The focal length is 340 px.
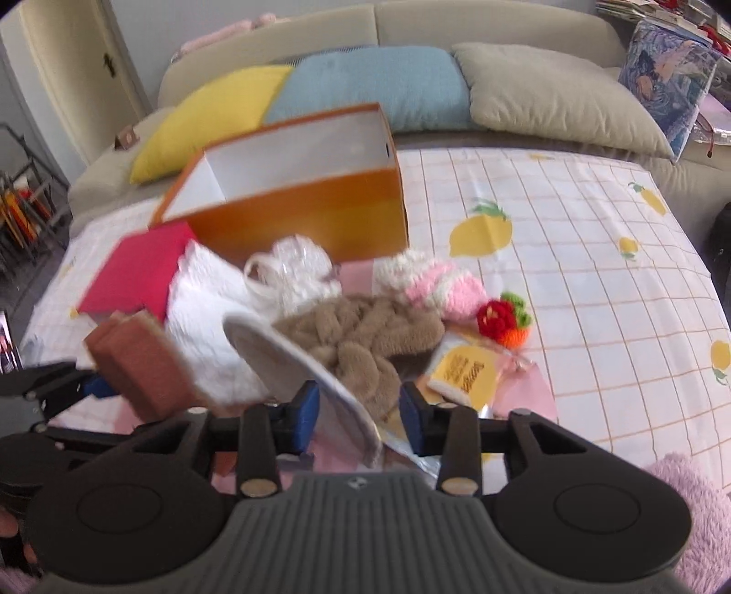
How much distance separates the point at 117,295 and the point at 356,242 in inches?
9.99

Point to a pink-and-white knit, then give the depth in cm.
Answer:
(439, 283), 28.4 cm

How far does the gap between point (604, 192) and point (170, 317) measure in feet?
1.912

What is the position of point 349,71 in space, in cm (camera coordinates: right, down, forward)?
(-2.5, -48.6, 58.4)

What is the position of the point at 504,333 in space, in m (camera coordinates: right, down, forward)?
(0.116, 0.021, 0.262)

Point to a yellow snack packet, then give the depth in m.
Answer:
[466, 370], 0.243 m

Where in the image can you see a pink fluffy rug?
(695, 503)

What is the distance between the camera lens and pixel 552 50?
795 millimetres

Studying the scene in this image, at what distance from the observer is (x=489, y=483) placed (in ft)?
0.713

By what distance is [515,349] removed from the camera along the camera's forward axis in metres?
0.274

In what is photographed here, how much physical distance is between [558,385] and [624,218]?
0.987 feet

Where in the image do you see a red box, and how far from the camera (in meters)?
[133, 274], 0.275 meters

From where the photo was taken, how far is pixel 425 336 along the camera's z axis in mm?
255

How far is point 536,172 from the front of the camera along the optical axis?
0.443 meters

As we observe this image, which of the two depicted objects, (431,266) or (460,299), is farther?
(431,266)

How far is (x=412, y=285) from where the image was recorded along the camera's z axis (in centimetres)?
28.9

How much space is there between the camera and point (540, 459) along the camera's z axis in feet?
0.205

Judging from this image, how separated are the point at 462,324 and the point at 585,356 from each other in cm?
12.7

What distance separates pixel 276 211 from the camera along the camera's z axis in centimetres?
32.9

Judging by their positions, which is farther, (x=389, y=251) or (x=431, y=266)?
(x=389, y=251)

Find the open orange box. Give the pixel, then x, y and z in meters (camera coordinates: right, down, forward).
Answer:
[297, 197], at (-0.062, -0.108, 0.318)

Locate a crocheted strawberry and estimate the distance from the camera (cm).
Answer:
[505, 322], 26.1 cm

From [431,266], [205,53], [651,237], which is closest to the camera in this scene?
[431,266]
